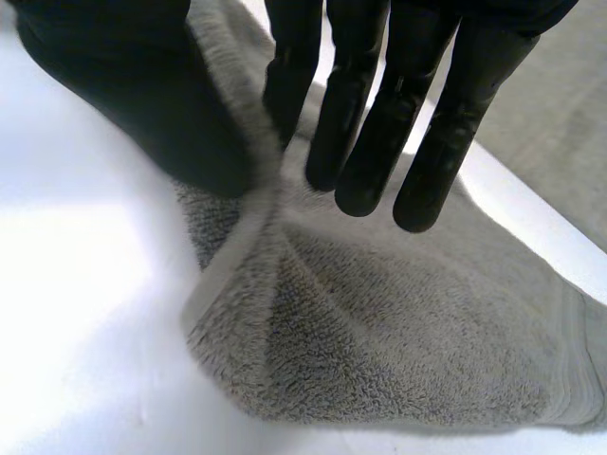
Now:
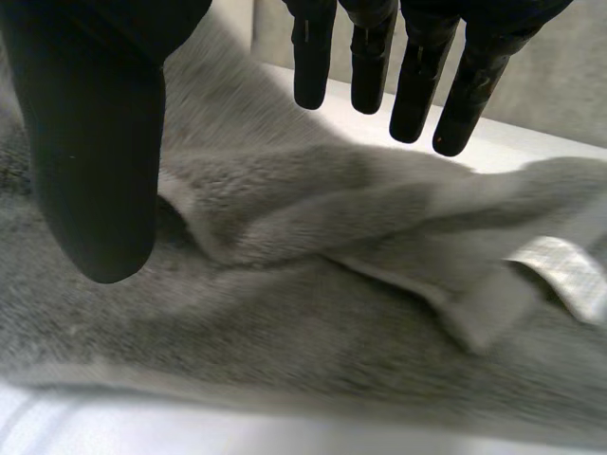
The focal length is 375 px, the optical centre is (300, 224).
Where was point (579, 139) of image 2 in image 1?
[571, 220]
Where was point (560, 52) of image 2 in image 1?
[593, 135]
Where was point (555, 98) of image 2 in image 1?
[569, 174]
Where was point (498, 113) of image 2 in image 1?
[516, 165]
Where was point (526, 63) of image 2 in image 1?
[560, 132]
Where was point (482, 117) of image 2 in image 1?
[500, 162]
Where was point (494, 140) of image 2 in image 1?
[494, 190]
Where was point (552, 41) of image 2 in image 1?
[592, 121]
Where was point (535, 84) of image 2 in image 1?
[558, 154]
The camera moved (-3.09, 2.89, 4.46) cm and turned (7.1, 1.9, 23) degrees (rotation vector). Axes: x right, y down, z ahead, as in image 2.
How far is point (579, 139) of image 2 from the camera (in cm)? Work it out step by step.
Same point in image 1: (571, 220)
Lens distortion: small
Corrected for the turn = (571, 220) rotated by (-7.1, -1.9, -23) degrees = (537, 165)
Shift in x = 537 - 579 = -42 px
Pixels from centre = 537 - 300 = 237 px
Depth = (focal length * move right - pixels from centre * move ahead) / shift = (375 * (-3.09) - 237 * 4.46) / (-42) = (-1158.75 - 1057.02) / (-42) = -2215.77 / (-42) = 52.8 cm
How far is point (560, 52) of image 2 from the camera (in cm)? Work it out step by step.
Same point in image 1: (593, 135)
Lens distortion: small
Corrected for the turn = (593, 135) rotated by (-7.1, -1.9, -23) degrees = (518, 85)
Shift in x = 518 - 560 = -42 px
Pixels from centre = 518 - 300 = 218 px
Depth = (focal length * move right - pixels from centre * move ahead) / shift = (375 * (-3.09) - 218 * 4.46) / (-42) = (-1158.75 - 972.28) / (-42) = -2131.03 / (-42) = 50.7 cm
